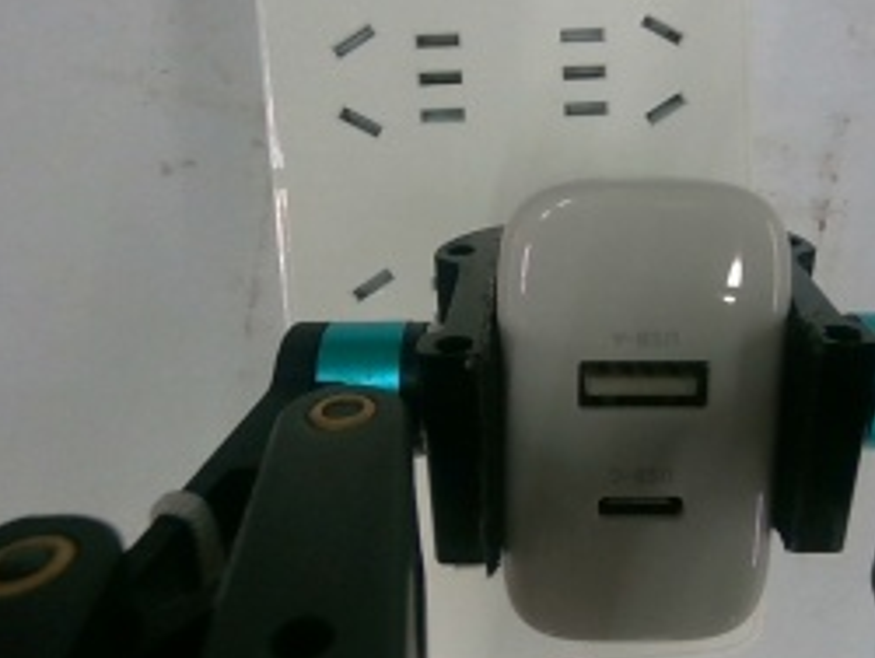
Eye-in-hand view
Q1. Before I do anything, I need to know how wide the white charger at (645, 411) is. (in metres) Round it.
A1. 0.03

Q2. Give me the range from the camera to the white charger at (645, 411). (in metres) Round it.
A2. 0.09

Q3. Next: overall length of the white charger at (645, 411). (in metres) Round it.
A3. 0.06

